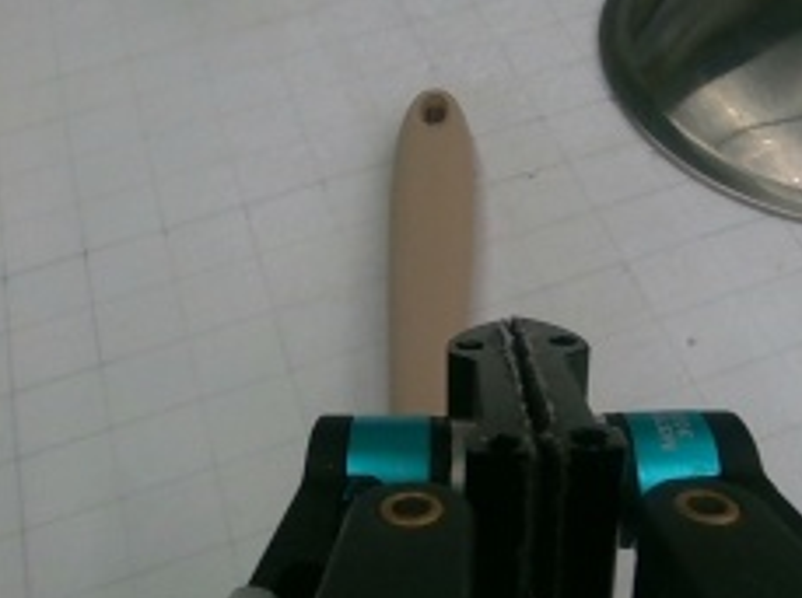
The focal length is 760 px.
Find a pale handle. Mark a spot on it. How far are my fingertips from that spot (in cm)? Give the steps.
Where the fingertips would meet: pixel (490, 417), depth ≈ 11.2 cm
Pale handle: pixel (432, 194), depth ≈ 20.8 cm
Forward = object depth - fingertip depth = 20.8 - 11.2 = 9.6 cm
Right of the fingertips ≈ -0.8 cm
Down from the fingertips ≈ -5.4 cm
Total distance = √(forward² + right² + down²) = √(9.6² + (-0.8)² + (-5.4)²) = 11.0 cm
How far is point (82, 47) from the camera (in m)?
0.259
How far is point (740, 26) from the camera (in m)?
0.236
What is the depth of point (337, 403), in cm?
19.2
